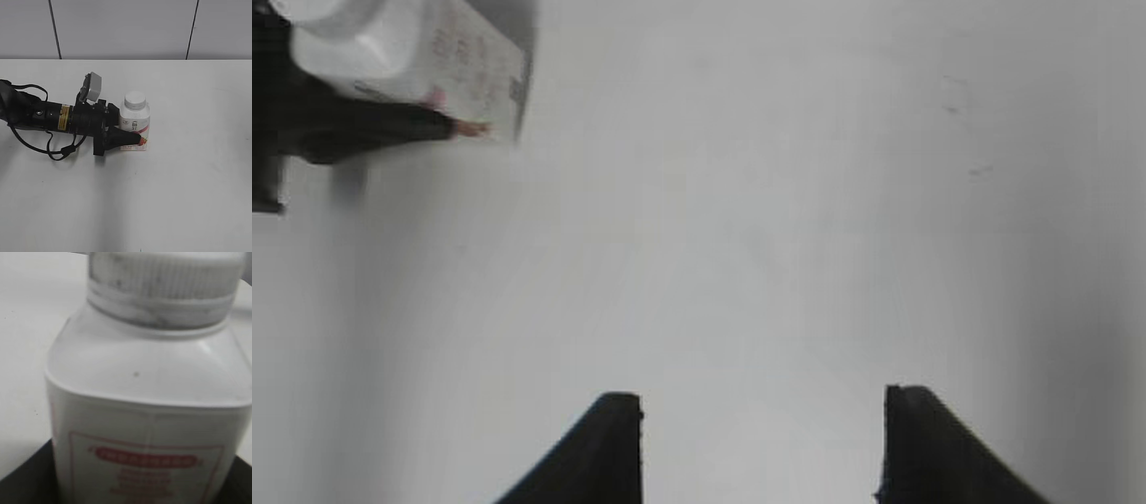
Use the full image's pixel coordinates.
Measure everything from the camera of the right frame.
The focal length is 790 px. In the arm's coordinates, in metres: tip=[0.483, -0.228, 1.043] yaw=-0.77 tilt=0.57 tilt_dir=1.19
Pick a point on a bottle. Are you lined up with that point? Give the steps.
Bottle: pixel (411, 29)
Going straight down, the gripper lands at: (883, 384)
Error right in the picture ≈ -0.180 m
Error up in the picture ≈ 0.147 m
Picture right, in the arm's axes = (cos(yaw), sin(yaw)) = (cos(-0.77), sin(-0.77)) = (0.718, -0.696)
Picture up, in the arm's axes = (-sin(yaw), cos(yaw)) = (0.696, 0.718)
Move = error right × picture right + error up × picture up = -0.180 × (0.718, -0.696) + 0.147 × (0.696, 0.718) = (-0.027, 0.231) m
Target = tip + move = (0.483, -0.228) + (-0.027, 0.231) = (0.456, 0.003) m
Length of the move = √((-0.027)² + 0.231²) = 0.233 m
Lined up (within 0.02 m)? 0.233 ≥ 0.02, so no
